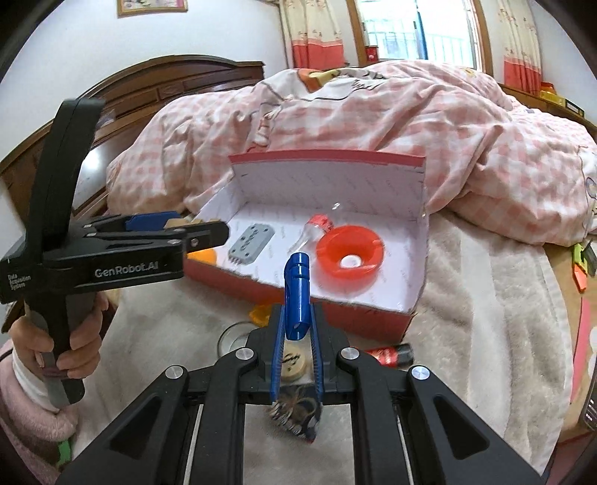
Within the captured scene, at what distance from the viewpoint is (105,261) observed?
79 millimetres

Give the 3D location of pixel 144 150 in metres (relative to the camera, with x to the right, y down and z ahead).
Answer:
(-0.351, -0.228, 0.399)

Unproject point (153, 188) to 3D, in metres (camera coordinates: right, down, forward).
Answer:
(-0.311, -0.133, 0.407)

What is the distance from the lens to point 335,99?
285 millimetres

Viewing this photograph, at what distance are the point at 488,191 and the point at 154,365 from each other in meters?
0.438

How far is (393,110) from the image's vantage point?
24.0cm

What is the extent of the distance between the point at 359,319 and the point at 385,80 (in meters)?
0.326

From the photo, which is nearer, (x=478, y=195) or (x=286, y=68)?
(x=478, y=195)

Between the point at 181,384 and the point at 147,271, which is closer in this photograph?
the point at 181,384

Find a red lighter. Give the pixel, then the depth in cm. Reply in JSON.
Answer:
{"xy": [389, 354], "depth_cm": 15.9}

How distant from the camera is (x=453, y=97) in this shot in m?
0.203

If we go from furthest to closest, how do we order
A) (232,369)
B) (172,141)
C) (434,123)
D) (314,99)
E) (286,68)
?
(286,68) > (172,141) > (314,99) > (434,123) > (232,369)

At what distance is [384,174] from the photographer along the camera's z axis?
9.41 inches

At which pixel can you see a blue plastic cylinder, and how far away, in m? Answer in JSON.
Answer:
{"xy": [296, 295], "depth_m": 0.119}

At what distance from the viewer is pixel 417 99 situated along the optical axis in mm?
221

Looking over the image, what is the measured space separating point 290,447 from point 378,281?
174 millimetres

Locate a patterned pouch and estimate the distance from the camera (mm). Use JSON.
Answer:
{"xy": [299, 416], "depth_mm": 124}

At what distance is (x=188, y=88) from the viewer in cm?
104.8

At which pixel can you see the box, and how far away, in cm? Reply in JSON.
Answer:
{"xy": [373, 321], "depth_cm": 16.0}

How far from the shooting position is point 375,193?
10.38 inches

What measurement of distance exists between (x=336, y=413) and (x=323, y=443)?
0.027m

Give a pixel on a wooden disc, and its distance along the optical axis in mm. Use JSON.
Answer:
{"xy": [294, 363], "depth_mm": 168}
